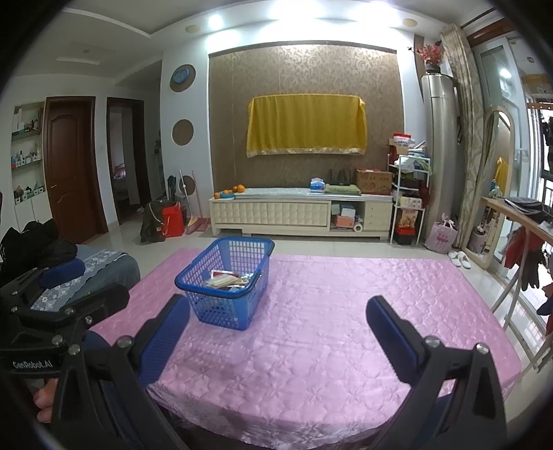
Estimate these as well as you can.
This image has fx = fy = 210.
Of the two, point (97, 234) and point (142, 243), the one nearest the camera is point (142, 243).
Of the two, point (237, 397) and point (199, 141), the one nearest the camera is point (237, 397).
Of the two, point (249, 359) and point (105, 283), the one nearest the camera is point (249, 359).
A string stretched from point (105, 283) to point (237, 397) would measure 0.7 m.
